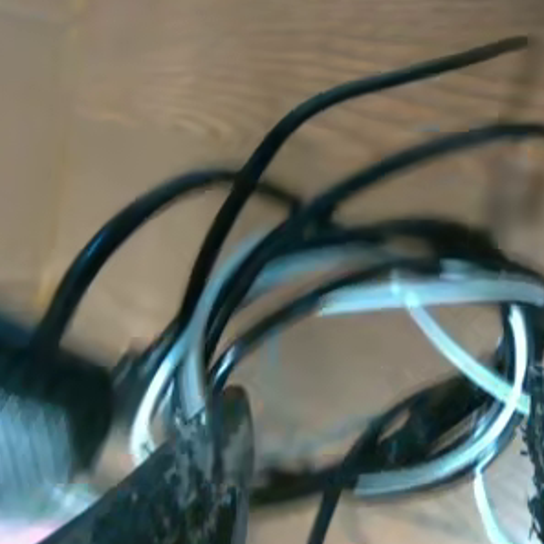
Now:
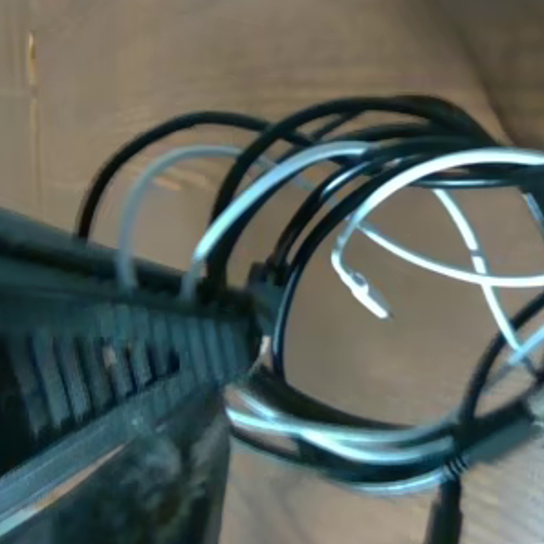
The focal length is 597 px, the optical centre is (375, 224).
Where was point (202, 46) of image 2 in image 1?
[250, 1]
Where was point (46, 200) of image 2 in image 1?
[70, 127]
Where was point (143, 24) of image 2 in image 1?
out of view
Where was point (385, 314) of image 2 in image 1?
hidden
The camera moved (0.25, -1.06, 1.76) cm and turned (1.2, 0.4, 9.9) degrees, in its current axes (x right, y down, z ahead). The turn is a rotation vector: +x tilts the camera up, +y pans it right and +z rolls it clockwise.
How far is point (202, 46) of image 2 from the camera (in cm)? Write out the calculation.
In image 1: (250, 1)
Lens distortion: small
Corrected for the turn = (250, 1) rotated by (-1.2, -0.4, -9.9) degrees = (211, 40)
Shift in x = 211 - 202 = 9 px, too small to triangulate
Depth by eye ≈ 46.9 cm
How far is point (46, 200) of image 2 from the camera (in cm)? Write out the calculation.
In image 1: (70, 127)
Lens distortion: small
Corrected for the turn = (70, 127) rotated by (-1.2, -0.4, -9.9) degrees = (54, 194)
Shift in x = 54 - 46 = 8 px, too small to triangulate
Depth by eye ≈ 80.5 cm
